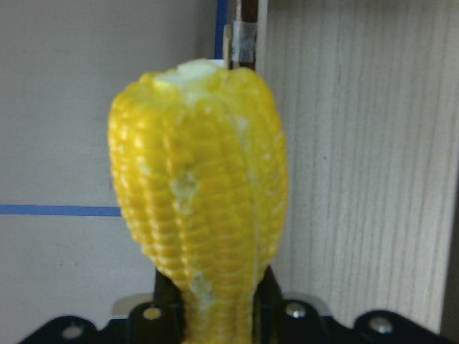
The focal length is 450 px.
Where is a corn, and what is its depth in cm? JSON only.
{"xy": [197, 142], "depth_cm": 11.2}
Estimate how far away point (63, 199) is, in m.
0.43
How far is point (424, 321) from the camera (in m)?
0.32
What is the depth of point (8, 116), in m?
0.42
